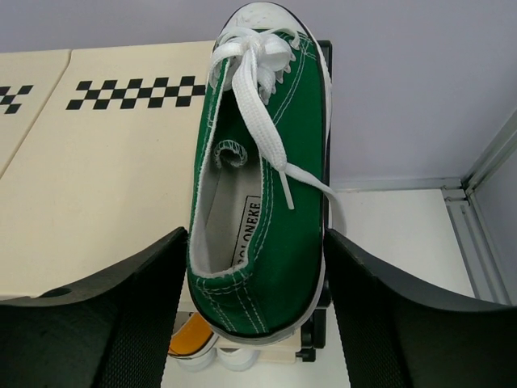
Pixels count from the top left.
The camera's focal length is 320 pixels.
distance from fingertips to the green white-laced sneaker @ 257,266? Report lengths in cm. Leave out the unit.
3.1
